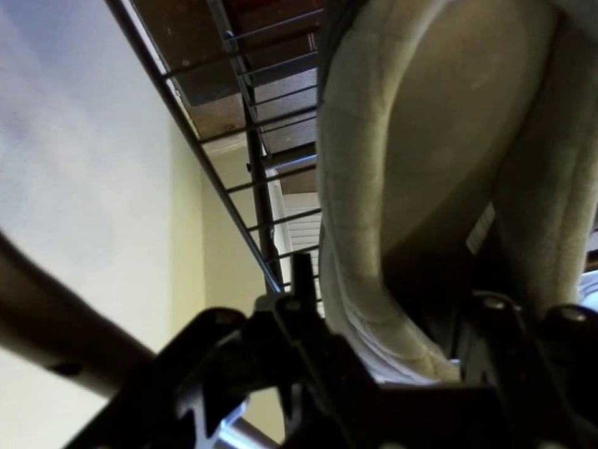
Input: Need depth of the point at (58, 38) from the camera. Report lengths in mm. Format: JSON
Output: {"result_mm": 756}
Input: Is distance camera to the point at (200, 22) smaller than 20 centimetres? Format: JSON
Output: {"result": false}
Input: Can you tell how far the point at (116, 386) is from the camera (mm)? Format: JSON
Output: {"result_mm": 95}
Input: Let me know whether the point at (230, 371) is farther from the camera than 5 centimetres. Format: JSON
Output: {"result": true}
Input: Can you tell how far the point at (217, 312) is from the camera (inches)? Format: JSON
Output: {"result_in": 4.6}
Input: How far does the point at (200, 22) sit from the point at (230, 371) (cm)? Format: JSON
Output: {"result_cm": 43.3}
